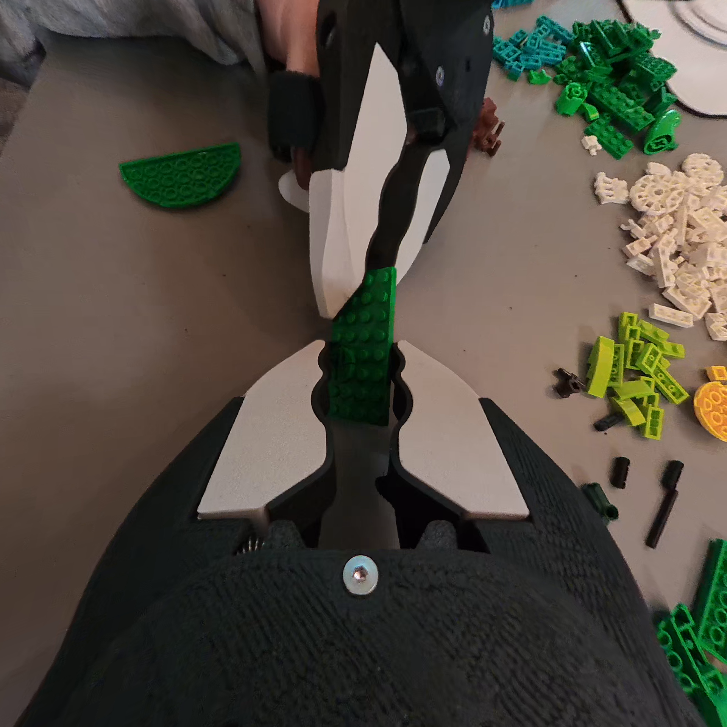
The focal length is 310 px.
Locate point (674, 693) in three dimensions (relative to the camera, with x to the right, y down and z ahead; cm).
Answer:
(4.2, 4.5, 4.2)

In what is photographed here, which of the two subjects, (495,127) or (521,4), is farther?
(521,4)

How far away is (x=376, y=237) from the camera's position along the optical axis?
13.8 cm

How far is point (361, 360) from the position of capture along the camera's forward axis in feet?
0.422

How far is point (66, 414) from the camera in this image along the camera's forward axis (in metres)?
0.133

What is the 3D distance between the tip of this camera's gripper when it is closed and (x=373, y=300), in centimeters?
2.6

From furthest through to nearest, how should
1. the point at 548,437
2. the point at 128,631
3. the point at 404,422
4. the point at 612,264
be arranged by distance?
the point at 612,264 > the point at 548,437 > the point at 404,422 > the point at 128,631

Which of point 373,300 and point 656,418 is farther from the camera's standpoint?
point 656,418

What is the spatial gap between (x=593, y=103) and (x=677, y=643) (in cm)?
32.6

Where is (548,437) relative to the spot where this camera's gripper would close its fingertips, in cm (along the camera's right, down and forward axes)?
(9.4, 4.6, 1.0)

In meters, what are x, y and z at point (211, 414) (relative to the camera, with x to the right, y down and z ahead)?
(-0.070, 0.023, 0.140)

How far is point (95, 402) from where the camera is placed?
5.33 inches

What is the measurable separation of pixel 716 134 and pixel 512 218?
0.659ft

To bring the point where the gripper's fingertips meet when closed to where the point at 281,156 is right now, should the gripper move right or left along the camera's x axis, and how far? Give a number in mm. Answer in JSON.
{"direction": "left", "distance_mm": 34}

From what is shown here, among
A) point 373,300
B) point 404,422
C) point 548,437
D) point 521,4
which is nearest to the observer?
point 404,422

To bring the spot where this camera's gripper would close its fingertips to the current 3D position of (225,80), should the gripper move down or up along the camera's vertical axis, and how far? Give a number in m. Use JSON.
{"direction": "up", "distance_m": 0.172}

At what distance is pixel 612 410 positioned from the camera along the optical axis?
162 millimetres

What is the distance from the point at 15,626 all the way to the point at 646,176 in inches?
15.29

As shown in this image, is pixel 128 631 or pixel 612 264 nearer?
pixel 128 631

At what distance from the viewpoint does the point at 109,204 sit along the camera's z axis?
162 millimetres

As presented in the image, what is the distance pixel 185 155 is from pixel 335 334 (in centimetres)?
13.6

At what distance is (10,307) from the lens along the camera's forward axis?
0.142 meters

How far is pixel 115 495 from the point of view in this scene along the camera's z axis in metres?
0.127

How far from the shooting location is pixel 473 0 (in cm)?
12.0

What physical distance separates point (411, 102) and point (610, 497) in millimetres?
205

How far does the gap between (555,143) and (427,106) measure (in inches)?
5.49

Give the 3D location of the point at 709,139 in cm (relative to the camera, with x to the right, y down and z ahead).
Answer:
(26.1, -16.9, 23.0)
